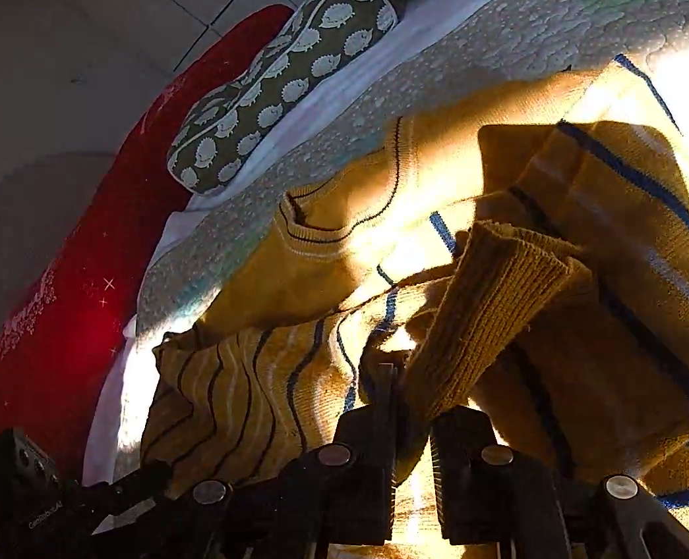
Question: Find the depth of the red cushion @ (84, 290). Answer in centimetres. Round it. Write numbers in words.
Answer: Sixty-three centimetres.

Question: Say the depth of the spot at pixel (546, 31). Answer in centimetres. Round it. Write numbers in words.
Answer: Twenty-one centimetres.

Question: Distance to the spot at pixel (105, 354) exceeds distance to the neckline @ (315, 224) by how much (centimetres)? Round it. Write numbers in words.
Answer: Thirty-nine centimetres.

Question: Depth of the spot at pixel (232, 501) from the viewer (centimetres)? Round it. Write numbers in words.
Answer: Seven centimetres.

Question: what is distance of the sweater @ (612, 276) to the camera
Answer in centimetres. Round it. Write numbers in words.
Answer: Eleven centimetres.

Question: For this image, determine the depth of the spot at pixel (586, 380). Answer in centimetres. Round it. Write numbers in words.
Answer: Eleven centimetres.

Question: What is the depth value of the spot at pixel (444, 255) (centimetres)? Round it. Write numbers in words.
Answer: Nineteen centimetres.

Question: Using depth, how far is the spot at pixel (105, 354) from the red cushion @ (84, 290) (centimetres)? Round it. Write numbers in words.
Answer: Thirteen centimetres.

